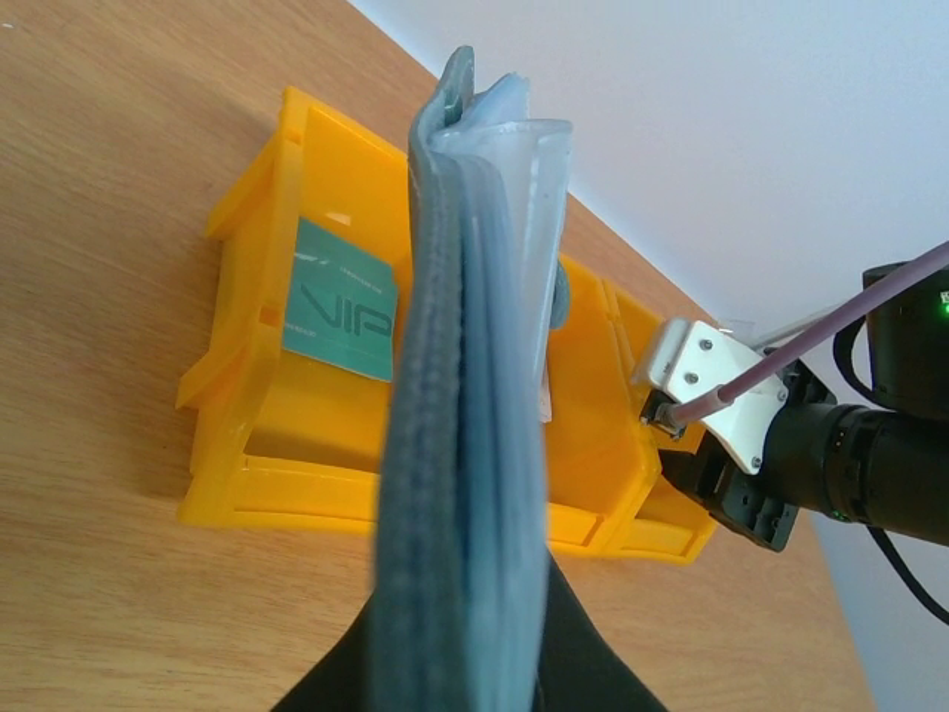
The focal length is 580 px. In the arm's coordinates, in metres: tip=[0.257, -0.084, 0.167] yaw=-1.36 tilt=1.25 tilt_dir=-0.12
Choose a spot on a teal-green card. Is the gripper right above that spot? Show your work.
Teal-green card: pixel (344, 295)
Spot straight below the gripper: (122, 669)
Gap right in the picture ≈ 0.039 m
Gap up in the picture ≈ 0.176 m
Picture right, in the arm's axes = (cos(yaw), sin(yaw)) = (cos(-1.36), sin(-1.36)) = (0.209, -0.978)
Picture up, in the arm's axes = (-sin(yaw), cos(yaw)) = (0.978, 0.209)
Move = gap right * picture right + gap up * picture up = 0.039 * (0.209, -0.978) + 0.176 * (0.978, 0.209) = (0.180, -0.001) m
Target = tip + move = (0.257, -0.084) + (0.180, -0.001) = (0.437, -0.085) m
Distance to move = sqrt(0.180^2 + (-0.001)^2) = 0.180 m
Lined up (within 0.02 m)? 0.180 >= 0.02, so no
